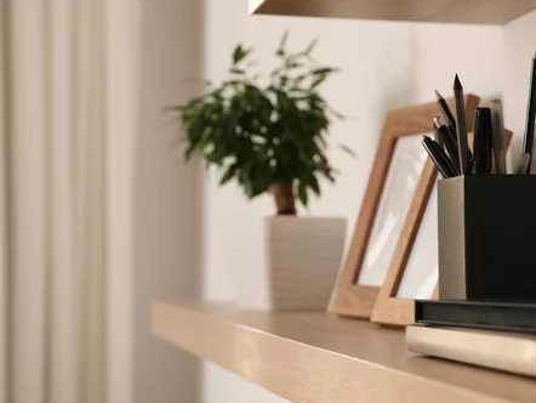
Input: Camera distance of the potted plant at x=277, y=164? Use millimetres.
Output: 1861 millimetres
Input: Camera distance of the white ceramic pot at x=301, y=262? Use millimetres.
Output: 1797 millimetres
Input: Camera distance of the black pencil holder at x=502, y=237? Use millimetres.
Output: 1199 millimetres
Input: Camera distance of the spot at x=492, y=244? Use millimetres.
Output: 1198 millimetres
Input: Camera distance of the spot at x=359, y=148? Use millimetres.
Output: 1951 millimetres
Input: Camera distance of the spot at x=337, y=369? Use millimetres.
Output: 1139 millimetres
